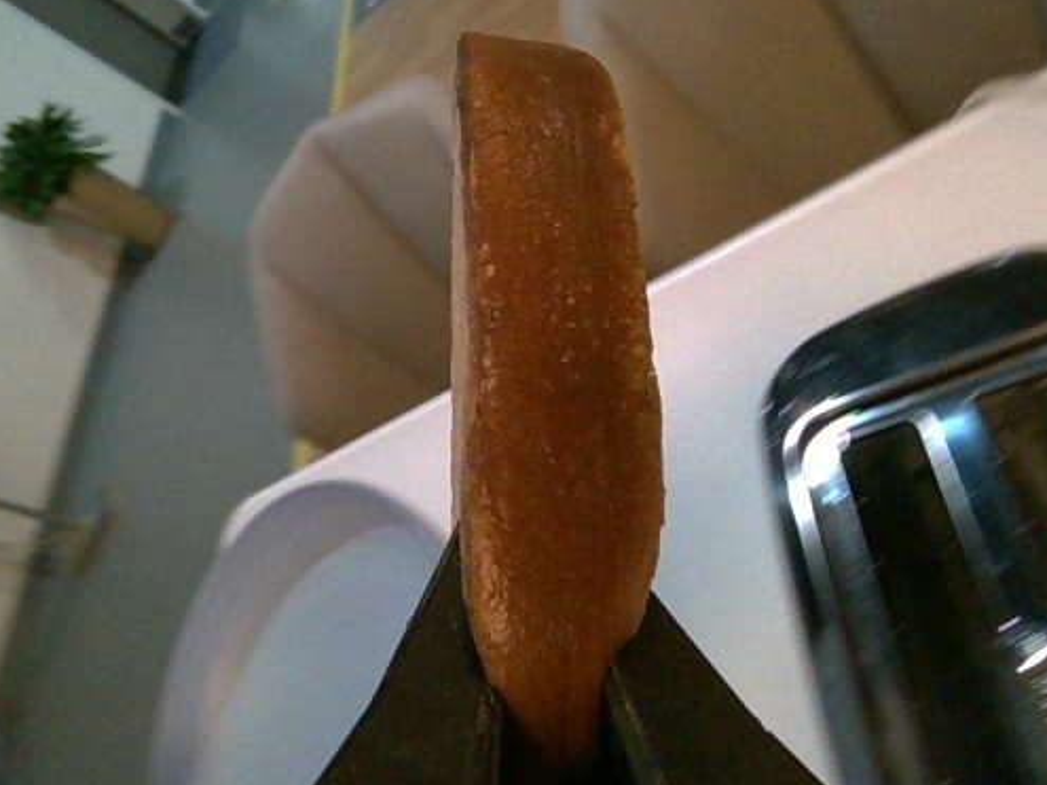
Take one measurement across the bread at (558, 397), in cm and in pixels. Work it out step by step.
Physical size ≈ 7.2 cm
Edges: (558, 47), (558, 762)
Size in pixels = 762 - 47 = 715 px
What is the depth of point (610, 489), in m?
0.07
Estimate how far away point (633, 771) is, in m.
0.07
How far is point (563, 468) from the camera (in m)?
0.07
